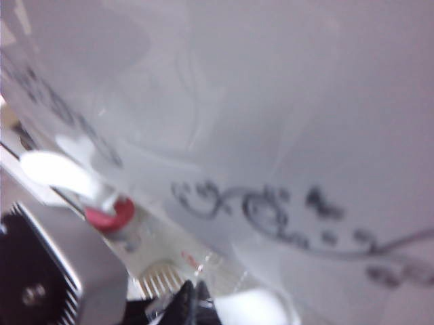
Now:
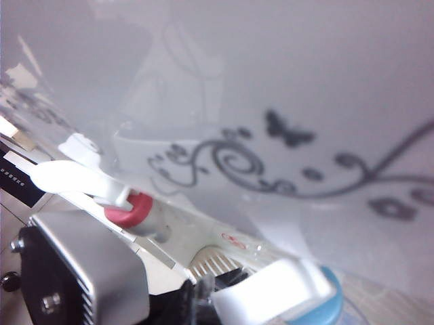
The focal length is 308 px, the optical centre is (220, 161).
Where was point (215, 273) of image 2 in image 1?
[163, 289]
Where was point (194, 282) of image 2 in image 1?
[141, 294]
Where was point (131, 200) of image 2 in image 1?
[117, 206]
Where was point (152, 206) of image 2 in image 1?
[134, 216]
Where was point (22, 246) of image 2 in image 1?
[4, 232]
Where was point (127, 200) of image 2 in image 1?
[113, 206]
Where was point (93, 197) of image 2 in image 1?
[79, 197]
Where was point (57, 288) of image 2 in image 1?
[43, 282]
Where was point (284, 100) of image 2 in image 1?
[331, 185]
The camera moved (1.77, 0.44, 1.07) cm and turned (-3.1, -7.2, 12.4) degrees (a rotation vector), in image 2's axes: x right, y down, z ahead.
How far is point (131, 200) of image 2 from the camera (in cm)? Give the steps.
In image 1: (117, 206)
Lens distortion: small
Corrected for the turn = (117, 206) rotated by (3.1, 7.2, -12.4) degrees = (169, 204)
Parallax in x = 169 - 131 = 38 px
Pixels from centre = 169 - 220 = -51 px
Depth = (focal length * move right - pixels from centre * move ahead) / parallax = (308 * 1.77 - (-51) * 1.07) / 38 = (545.16 - (-54.57)) / 38 = 599.73 / 38 = 15.8 cm
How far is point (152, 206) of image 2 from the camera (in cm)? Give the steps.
In image 1: (134, 216)
Lens distortion: small
Corrected for the turn = (134, 216) rotated by (3.1, 7.2, -12.4) degrees = (186, 210)
Parallax in x = 186 - 152 = 34 px
Pixels from centre = 186 - 220 = -34 px
Depth = (focal length * move right - pixels from centre * move ahead) / parallax = (308 * 1.77 - (-34) * 1.07) / 34 = (545.16 - (-36.38)) / 34 = 581.54 / 34 = 17.1 cm
